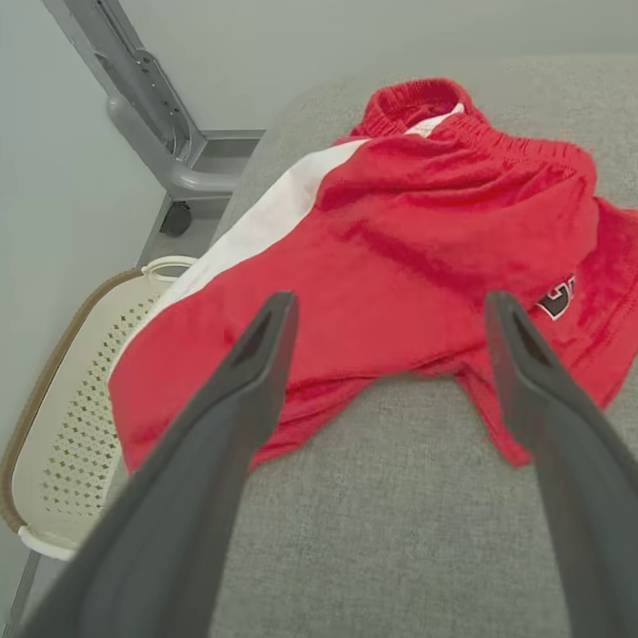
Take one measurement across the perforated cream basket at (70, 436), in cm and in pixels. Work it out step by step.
Physical span ≈ 31.8 cm
Edge pixels: (29, 549), (132, 269)
Span in pixels = √((132 - 29)² + (549 - 269)²) = 298 px
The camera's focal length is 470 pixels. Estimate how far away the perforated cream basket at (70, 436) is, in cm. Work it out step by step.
Depth = focal length × physical span / span in pixels = 470 × 31.8 / 298 = 50.2 cm
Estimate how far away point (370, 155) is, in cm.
24.4
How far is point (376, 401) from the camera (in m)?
0.22
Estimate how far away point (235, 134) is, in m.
0.84
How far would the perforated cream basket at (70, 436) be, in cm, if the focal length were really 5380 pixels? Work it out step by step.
Depth = focal length × physical span / span in pixels = 5380 × 31.8 / 298 = 574.1 cm
